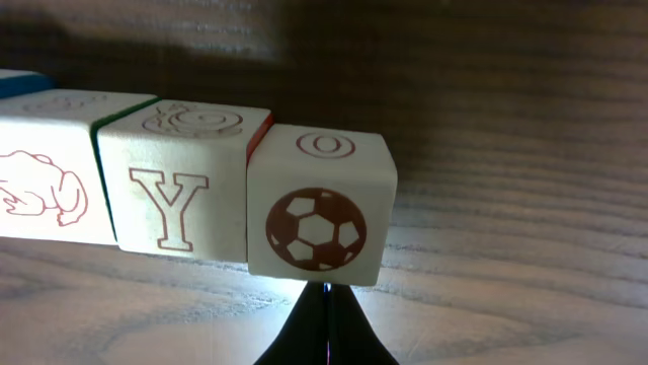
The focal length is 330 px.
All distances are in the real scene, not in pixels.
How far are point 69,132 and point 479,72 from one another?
0.093 meters

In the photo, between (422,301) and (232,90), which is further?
(422,301)

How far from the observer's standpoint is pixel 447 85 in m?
0.085

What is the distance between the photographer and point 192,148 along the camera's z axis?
0.063 meters

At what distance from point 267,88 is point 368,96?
0.088ft

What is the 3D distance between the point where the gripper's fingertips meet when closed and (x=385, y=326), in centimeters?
4.0

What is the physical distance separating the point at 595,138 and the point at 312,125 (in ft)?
0.253

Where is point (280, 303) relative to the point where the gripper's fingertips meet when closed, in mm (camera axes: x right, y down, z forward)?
(-14, 9, 24)

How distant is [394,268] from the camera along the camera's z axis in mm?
109

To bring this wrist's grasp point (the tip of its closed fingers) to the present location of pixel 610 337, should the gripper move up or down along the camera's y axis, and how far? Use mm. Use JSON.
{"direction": "down", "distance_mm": 21}

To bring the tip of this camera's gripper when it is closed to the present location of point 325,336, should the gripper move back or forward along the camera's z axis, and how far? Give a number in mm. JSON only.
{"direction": "back", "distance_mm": 29}

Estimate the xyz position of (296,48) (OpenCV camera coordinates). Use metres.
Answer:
(-0.006, -0.034, 0.083)

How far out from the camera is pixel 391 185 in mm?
64

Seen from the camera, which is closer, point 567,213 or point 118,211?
point 118,211

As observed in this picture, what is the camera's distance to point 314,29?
81 mm

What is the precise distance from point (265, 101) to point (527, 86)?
0.068m

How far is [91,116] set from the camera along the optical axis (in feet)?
0.221

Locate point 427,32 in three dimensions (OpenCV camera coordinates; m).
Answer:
(0.026, -0.036, 0.080)

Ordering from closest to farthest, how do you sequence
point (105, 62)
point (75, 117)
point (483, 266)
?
point (75, 117) < point (105, 62) < point (483, 266)

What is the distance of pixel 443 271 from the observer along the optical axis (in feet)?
0.358

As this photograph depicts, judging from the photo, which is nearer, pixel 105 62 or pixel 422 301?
pixel 105 62

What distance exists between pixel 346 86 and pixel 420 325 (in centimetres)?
9.0

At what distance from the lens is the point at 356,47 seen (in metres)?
0.082

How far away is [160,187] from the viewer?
0.067 m

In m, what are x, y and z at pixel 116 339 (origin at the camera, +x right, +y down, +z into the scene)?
(-0.082, 0.063, 0.131)

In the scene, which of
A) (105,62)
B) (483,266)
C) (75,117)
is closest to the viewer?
(75,117)

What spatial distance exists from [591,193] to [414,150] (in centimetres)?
5.4
